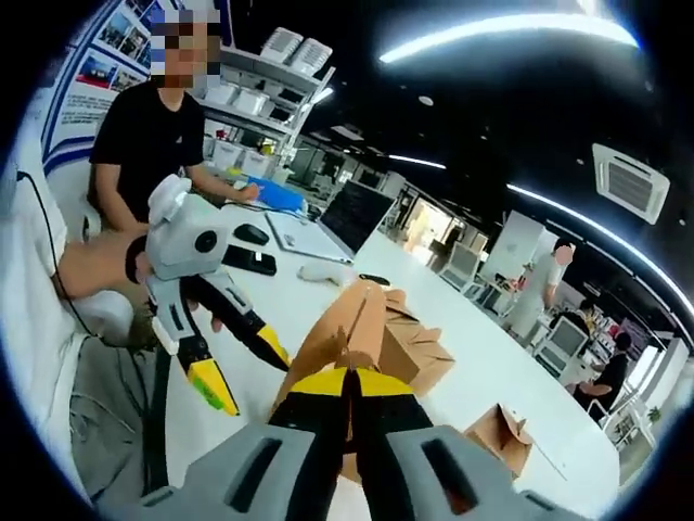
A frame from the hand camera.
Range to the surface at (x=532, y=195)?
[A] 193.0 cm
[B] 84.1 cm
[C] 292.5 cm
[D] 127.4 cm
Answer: C
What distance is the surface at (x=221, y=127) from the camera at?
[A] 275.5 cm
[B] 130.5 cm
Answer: A
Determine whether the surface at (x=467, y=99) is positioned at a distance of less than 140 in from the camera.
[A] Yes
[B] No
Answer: A
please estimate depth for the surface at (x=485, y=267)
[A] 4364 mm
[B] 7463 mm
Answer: A
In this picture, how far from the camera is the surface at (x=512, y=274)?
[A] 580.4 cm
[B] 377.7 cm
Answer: B
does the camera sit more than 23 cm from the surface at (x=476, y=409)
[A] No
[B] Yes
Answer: B
